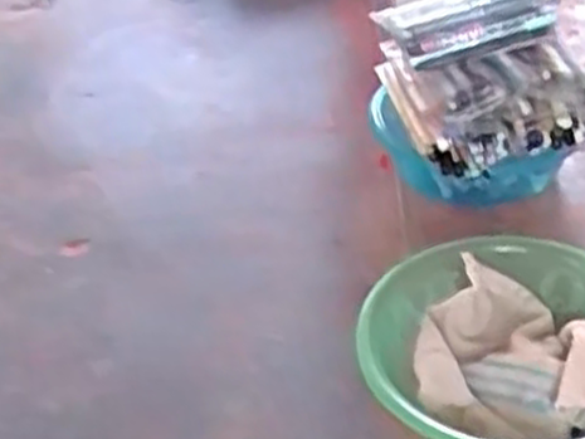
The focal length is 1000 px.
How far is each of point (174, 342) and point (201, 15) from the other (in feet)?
2.867

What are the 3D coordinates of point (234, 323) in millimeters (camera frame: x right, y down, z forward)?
(-67, 121, 1156)

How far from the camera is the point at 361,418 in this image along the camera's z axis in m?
1.028

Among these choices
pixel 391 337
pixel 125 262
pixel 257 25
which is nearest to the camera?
pixel 391 337

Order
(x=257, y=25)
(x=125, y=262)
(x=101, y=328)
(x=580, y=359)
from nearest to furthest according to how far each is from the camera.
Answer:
(x=580, y=359) < (x=101, y=328) < (x=125, y=262) < (x=257, y=25)

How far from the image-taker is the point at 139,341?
45.30 inches

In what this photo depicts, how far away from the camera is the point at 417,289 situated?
84.4 centimetres

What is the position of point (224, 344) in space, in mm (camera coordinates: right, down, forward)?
(-76, 139, 1113)

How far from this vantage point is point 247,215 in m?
1.395

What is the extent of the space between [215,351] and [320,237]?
0.975ft

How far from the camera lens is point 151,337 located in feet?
3.792

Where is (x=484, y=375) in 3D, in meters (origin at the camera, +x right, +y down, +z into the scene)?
(0.153, 0.124, 0.793)

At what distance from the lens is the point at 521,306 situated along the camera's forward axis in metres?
0.842

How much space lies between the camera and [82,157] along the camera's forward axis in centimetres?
145.5

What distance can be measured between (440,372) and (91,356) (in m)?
0.496

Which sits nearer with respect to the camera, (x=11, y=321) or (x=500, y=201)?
(x=500, y=201)

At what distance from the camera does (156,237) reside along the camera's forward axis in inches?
54.31

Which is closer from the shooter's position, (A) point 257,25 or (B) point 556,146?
(B) point 556,146

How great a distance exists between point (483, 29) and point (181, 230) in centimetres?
62.2

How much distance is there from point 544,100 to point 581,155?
16.9 centimetres

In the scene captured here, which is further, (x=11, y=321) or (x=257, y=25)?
(x=257, y=25)

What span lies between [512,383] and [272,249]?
61.5 cm

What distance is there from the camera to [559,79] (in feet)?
2.965
